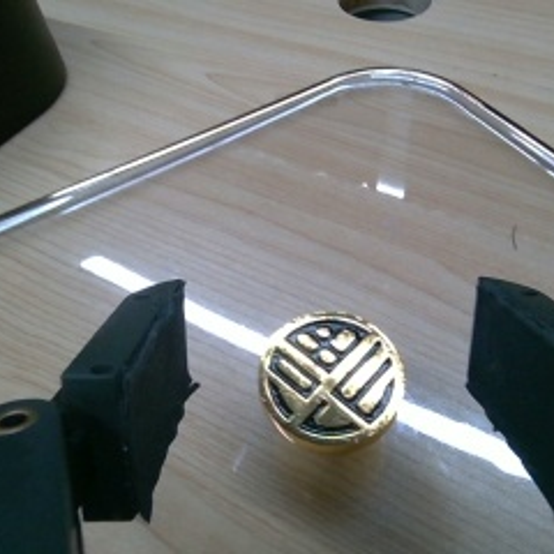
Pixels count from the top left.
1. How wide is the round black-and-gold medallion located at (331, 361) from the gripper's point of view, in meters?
0.031 m
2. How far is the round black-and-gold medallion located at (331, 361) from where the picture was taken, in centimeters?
11.4 cm
